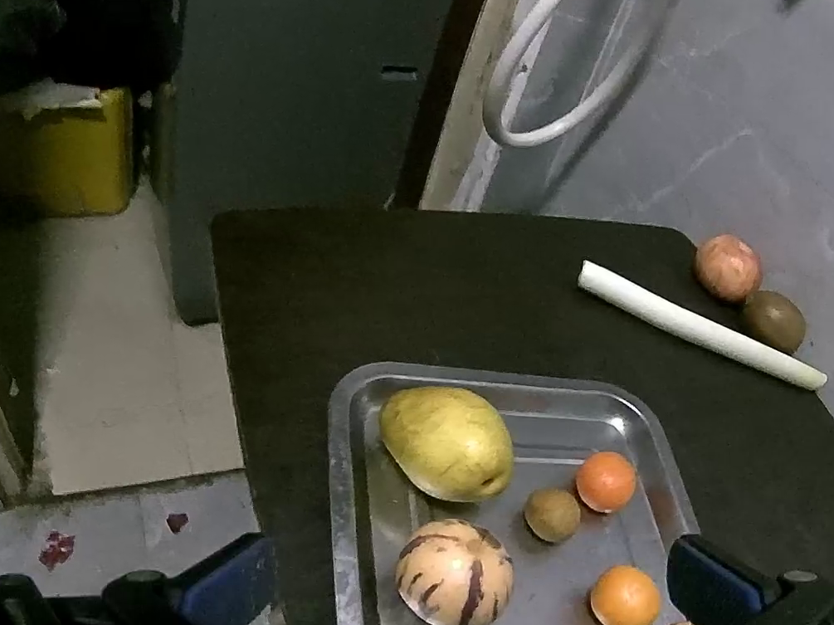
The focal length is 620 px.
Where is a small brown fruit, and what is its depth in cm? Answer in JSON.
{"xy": [551, 513], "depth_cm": 31.3}
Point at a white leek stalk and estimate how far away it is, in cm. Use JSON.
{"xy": [699, 334], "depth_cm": 48.0}
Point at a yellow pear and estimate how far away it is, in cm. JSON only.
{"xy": [447, 442], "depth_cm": 28.9}
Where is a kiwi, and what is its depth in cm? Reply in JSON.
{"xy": [773, 320], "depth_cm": 50.1}
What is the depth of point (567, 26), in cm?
65.7
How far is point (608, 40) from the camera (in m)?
0.662
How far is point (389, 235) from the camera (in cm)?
45.7
